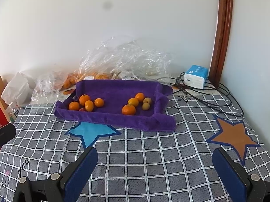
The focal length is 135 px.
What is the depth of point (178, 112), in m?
0.420
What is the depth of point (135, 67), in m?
0.575
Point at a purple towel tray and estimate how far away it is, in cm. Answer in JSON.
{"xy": [117, 118], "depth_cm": 36.2}
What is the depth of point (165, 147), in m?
0.329
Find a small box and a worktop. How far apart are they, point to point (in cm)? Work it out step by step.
Small box: at (196, 76), depth ≈ 53.7 cm
Worktop: at (152, 168), depth ≈ 28.2 cm
Gap across the image ≈ 32.5 cm
Depth gap = 53.7 - 28.2 = 25.5 cm
Distance = √(gap across the image² + depth gap²) = √(32.5² + 25.5²) = 41.3 cm
